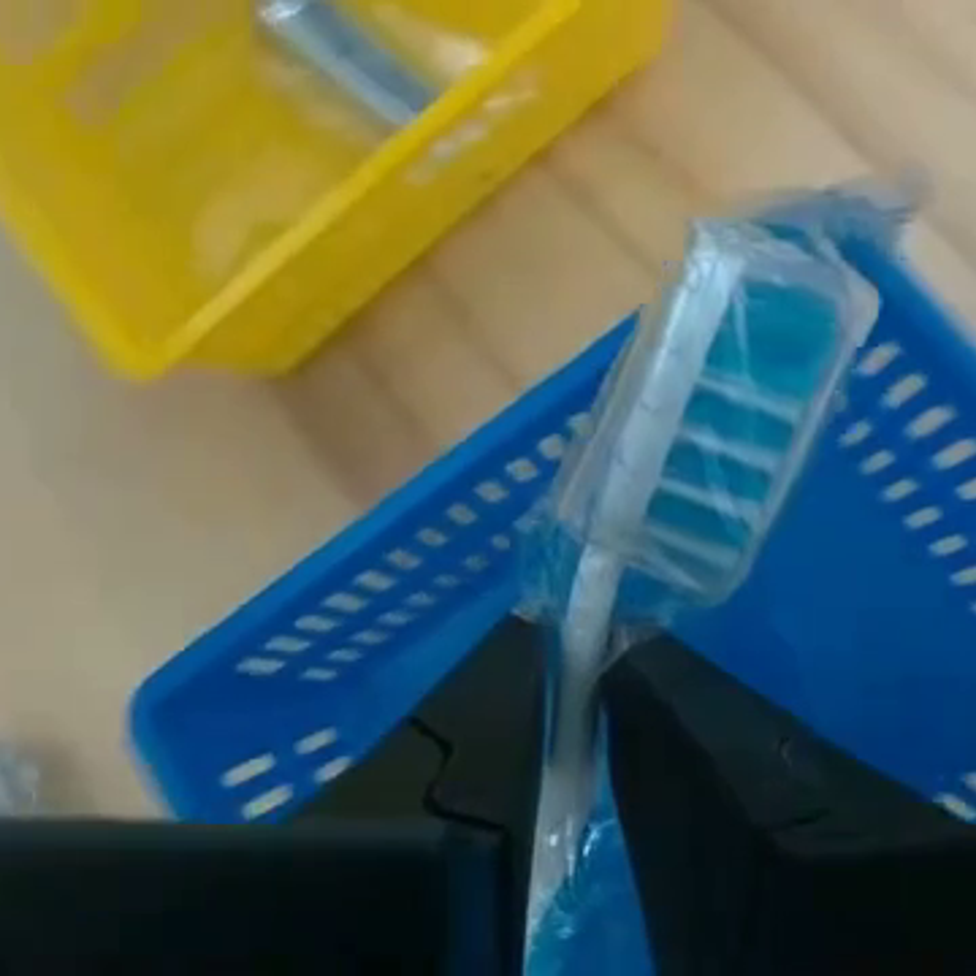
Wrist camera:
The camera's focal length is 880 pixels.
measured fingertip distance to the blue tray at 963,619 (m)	0.108
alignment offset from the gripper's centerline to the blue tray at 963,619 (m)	0.083 right, then 0.031 down
